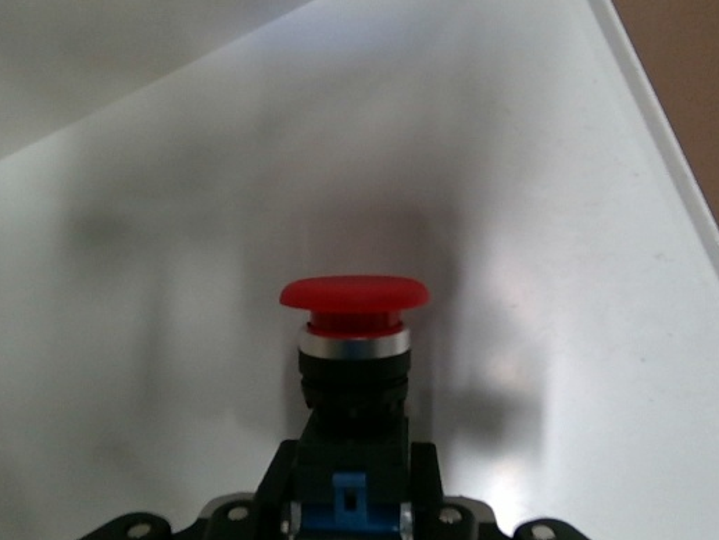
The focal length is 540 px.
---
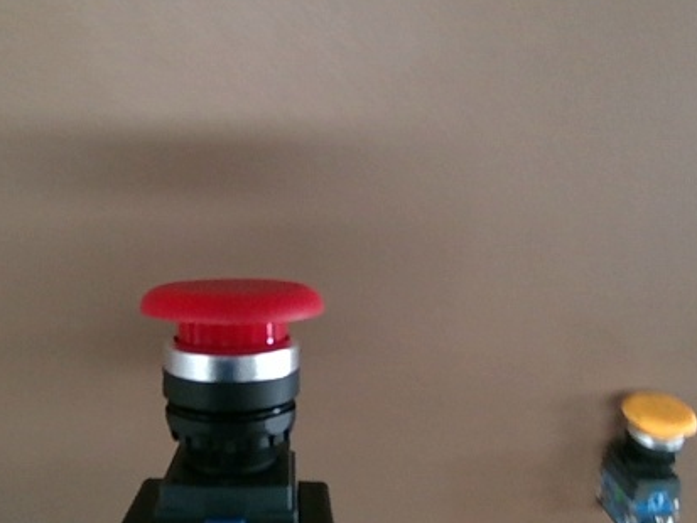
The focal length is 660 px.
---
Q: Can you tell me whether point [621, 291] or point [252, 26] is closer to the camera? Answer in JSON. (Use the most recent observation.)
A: {"answer": "point [252, 26]"}
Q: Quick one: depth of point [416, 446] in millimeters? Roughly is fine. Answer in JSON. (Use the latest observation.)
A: {"answer_mm": 395}
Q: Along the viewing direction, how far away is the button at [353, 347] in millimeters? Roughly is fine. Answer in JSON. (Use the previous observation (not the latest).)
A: {"answer_mm": 131}
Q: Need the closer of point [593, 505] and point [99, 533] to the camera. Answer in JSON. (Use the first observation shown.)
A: {"answer": "point [99, 533]"}
